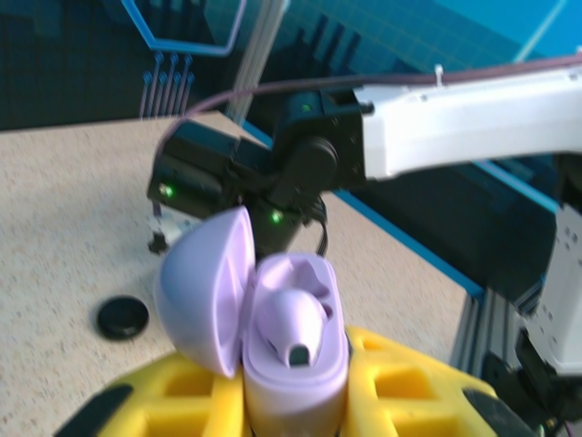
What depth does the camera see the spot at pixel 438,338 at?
553 mm.

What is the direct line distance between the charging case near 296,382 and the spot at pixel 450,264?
800 mm.

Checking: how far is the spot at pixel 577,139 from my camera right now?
241 mm.

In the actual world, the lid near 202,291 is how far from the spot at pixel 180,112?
809 mm.

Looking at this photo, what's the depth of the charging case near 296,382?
60 mm.

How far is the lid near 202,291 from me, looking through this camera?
62 mm.

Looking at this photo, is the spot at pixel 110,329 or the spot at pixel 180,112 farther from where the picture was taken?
The spot at pixel 180,112.

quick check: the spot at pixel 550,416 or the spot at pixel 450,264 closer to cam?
The spot at pixel 550,416.

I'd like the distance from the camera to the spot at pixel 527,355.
432 mm.

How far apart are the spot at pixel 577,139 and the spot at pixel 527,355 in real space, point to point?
308 mm.

